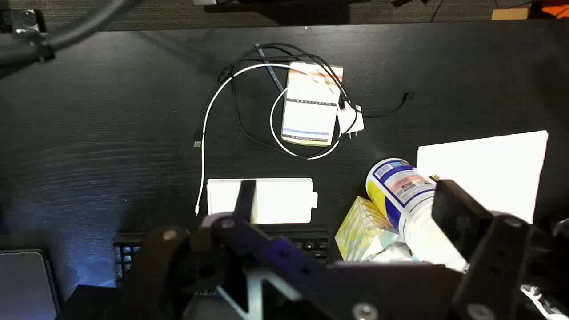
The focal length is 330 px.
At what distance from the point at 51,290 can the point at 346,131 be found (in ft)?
2.22

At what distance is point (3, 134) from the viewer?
577 millimetres

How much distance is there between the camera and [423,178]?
0.58 metres

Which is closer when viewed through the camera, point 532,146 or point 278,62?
point 278,62

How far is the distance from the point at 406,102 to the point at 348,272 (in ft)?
1.95

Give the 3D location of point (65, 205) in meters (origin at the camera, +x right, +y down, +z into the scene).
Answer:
(-0.425, 0.086, 0.628)

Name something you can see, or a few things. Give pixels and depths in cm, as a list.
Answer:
- black counter (111, 111): 58.2 cm

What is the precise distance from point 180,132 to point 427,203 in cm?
44.2

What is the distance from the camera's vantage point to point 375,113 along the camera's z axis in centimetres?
63.1

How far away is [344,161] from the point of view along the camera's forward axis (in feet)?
2.15

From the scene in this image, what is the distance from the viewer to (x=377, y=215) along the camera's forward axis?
0.63 m

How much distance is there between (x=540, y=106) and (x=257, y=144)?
576 millimetres

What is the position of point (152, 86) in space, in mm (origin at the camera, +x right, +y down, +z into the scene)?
(-236, -132, 576)

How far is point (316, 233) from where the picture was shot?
27.37 inches

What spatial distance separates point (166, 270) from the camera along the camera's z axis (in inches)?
3.55

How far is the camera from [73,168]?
60.8 centimetres

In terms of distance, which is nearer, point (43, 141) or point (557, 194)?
point (43, 141)

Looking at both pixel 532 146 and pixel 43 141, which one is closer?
pixel 43 141
